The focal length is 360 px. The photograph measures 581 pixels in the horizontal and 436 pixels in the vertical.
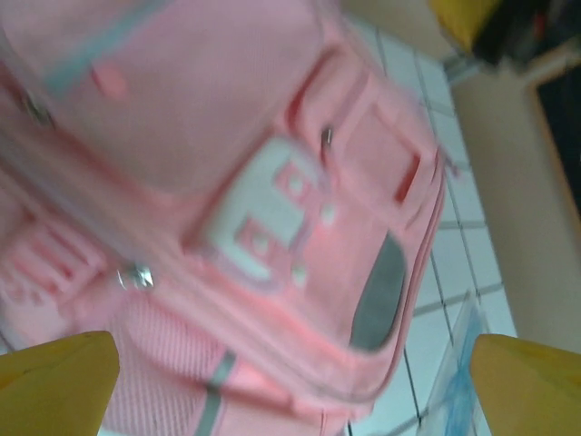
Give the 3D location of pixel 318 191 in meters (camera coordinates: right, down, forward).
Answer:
(0.021, -0.021, 0.256)

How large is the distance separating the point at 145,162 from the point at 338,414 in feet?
0.677

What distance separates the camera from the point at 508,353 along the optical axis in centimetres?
8.0

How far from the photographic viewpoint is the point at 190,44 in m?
0.225

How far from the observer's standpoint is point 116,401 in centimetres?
18.1

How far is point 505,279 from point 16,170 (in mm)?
679

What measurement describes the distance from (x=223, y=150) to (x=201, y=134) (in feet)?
0.051

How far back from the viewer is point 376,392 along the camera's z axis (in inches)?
10.16

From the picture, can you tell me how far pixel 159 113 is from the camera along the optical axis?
0.649 ft

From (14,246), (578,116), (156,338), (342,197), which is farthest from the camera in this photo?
(578,116)

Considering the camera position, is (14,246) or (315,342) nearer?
(14,246)

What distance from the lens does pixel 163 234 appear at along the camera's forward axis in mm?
182

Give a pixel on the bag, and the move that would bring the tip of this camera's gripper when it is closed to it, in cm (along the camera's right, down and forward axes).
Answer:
[271,181], offset (-1.2, -6.0, 14.1)

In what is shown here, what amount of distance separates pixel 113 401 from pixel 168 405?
2.8 centimetres

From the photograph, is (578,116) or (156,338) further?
(578,116)

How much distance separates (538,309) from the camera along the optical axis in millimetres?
576

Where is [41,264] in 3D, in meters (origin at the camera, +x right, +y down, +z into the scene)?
(-0.114, 0.021, 0.164)

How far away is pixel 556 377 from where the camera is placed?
6.9 cm
